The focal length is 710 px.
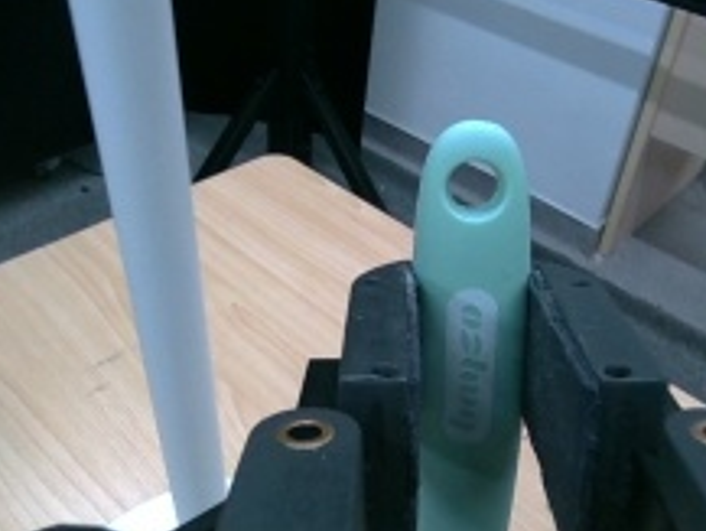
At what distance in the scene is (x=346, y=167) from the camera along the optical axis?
1.522 meters

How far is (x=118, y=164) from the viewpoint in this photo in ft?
0.530

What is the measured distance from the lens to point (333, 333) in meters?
0.539

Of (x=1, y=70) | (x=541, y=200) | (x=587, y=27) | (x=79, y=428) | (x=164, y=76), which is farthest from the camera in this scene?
(x=541, y=200)

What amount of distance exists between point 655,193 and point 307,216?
1266 millimetres

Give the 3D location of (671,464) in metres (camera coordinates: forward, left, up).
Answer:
(0.065, -0.030, -0.019)

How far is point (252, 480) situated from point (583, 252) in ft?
5.385

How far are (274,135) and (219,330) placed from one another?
1.152 m

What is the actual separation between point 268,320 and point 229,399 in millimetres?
80

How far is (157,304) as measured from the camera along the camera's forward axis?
184mm

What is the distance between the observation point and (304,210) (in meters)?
0.669

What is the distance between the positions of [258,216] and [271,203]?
0.085ft

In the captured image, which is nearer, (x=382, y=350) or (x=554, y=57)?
(x=382, y=350)

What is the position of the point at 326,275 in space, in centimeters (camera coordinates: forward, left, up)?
(59.6, 2.0, -0.8)

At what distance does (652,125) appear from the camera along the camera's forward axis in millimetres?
1402

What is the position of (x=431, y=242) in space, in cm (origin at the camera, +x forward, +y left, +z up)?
(9.8, -1.1, 0.3)

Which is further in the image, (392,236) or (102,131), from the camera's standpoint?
(392,236)

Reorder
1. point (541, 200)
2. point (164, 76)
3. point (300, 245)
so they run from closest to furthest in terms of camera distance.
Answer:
point (164, 76) → point (300, 245) → point (541, 200)

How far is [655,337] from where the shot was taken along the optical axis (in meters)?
1.405

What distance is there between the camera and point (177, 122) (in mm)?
162

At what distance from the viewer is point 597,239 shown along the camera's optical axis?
1574 mm

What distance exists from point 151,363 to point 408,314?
0.419ft
